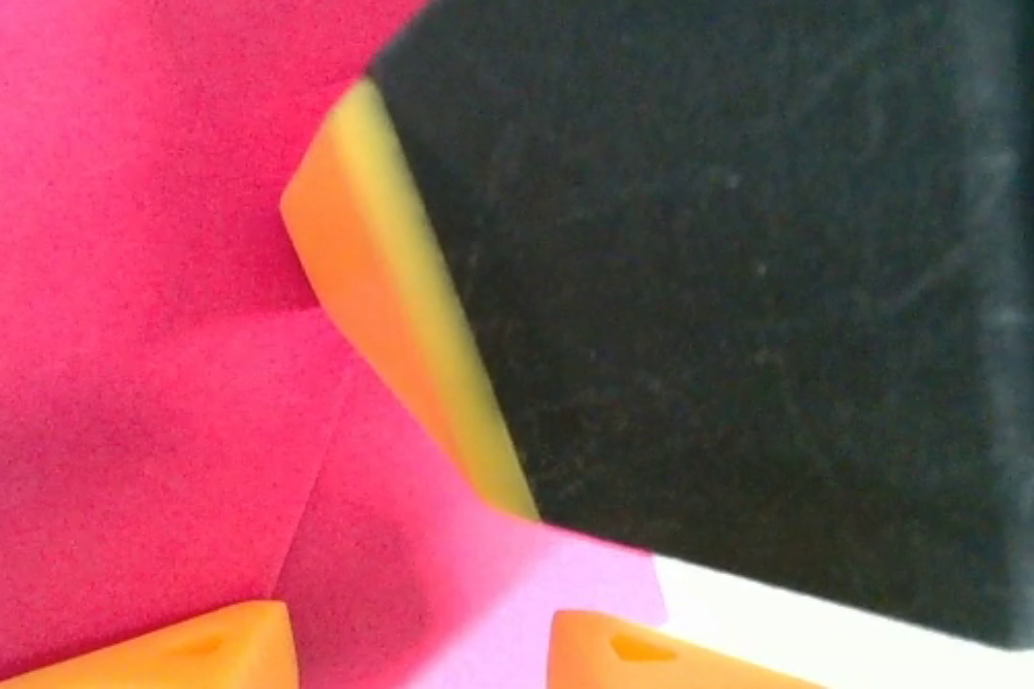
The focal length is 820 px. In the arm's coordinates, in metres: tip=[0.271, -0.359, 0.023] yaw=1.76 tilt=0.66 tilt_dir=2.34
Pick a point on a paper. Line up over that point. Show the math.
Paper: pixel (34, 260)
Spot straight below the gripper: (386, 621)
Gap right in the picture ≈ -0.037 m
Gap up in the picture ≈ 0.045 m
Picture right, in the arm's axes = (cos(yaw), sin(yaw)) = (cos(1.76), sin(1.76)) = (-0.188, 0.982)
Picture up, in the arm's axes = (-sin(yaw), cos(yaw)) = (-0.982, -0.188)
Move = gap right * picture right + gap up * picture up = -0.037 * (-0.188, 0.982) + 0.045 * (-0.982, -0.188) = (-0.037, -0.045) m
Target = tip + move = (0.271, -0.359) + (-0.037, -0.045) = (0.234, -0.404) m
Length of the move = sqrt((-0.037)^2 + (-0.045)^2) = 0.058 m
Lined up before moving (within 0.02 m)? 0.058 >= 0.02, so no
